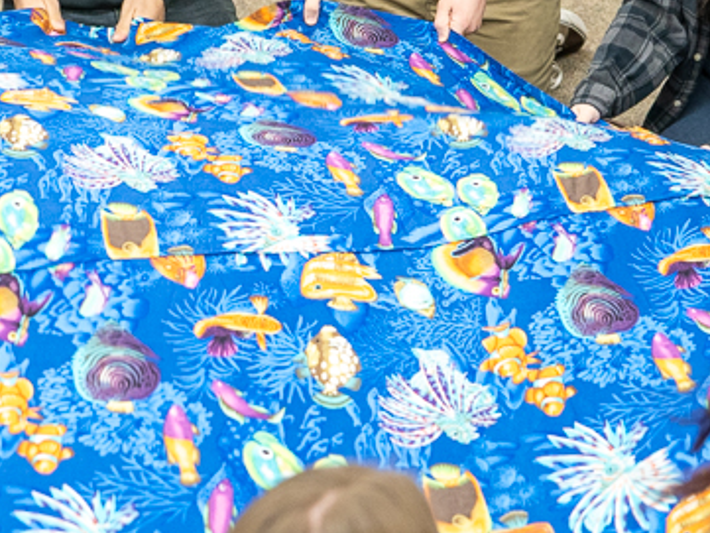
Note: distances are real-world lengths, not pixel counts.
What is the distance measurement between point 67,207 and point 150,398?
0.26m

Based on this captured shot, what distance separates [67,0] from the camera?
2945 mm

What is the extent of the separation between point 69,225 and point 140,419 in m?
0.26

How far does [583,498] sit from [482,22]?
4.25 feet

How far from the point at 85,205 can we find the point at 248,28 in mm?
696

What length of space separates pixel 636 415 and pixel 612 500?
0.38 ft

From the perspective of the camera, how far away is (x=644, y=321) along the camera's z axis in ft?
6.73

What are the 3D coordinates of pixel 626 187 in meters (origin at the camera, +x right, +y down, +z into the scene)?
(0.33, -0.10, 2.16)

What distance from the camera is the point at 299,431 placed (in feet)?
6.23

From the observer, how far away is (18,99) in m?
2.20

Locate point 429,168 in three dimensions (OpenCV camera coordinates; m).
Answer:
(0.09, -0.12, 2.14)

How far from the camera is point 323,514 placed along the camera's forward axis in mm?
1243

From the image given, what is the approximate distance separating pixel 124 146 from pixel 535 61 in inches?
46.7

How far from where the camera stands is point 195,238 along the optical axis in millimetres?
1996

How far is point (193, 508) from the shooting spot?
1.82 metres

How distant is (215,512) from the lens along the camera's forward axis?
1.82 meters

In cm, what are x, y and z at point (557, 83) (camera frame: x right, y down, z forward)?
(42, -38, 370)

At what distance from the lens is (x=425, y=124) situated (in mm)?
2261
